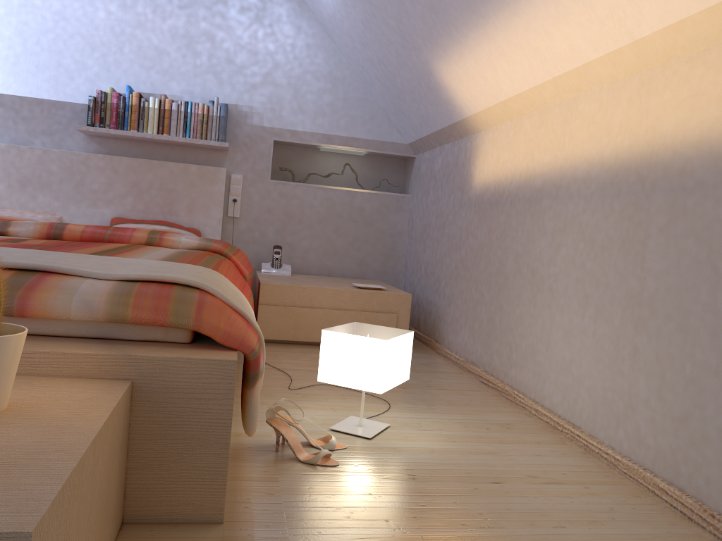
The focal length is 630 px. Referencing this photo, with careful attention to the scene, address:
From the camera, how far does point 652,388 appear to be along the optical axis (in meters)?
1.81

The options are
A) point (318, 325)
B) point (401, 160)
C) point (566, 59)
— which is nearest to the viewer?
point (566, 59)

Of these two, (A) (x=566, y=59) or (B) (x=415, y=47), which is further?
(B) (x=415, y=47)

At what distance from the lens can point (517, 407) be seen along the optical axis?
2549mm

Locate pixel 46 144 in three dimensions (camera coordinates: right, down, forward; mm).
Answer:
(-2013, -805, 3997)

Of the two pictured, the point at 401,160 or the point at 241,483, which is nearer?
the point at 241,483

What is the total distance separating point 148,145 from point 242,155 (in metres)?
0.61

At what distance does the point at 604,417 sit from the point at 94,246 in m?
2.01

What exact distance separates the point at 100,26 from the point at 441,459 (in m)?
3.57

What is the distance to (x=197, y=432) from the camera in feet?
4.33

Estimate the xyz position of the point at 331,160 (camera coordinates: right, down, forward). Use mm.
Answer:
(-223, -822, 4657)

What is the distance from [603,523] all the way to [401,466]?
1.78ft

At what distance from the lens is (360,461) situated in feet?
5.86

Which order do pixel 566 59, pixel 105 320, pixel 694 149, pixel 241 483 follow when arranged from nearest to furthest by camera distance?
pixel 105 320, pixel 241 483, pixel 694 149, pixel 566 59

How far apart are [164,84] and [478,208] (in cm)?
228

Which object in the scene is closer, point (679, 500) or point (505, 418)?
point (679, 500)

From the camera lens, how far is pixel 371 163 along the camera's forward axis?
4720mm

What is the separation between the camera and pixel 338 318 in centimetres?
348

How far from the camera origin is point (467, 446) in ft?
6.58

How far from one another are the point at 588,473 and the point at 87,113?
3.65 m

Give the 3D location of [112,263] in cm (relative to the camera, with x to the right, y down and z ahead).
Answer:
(-67, -2, 168)

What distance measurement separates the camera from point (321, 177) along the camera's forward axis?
466 cm

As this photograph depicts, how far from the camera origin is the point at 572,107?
2.37 metres
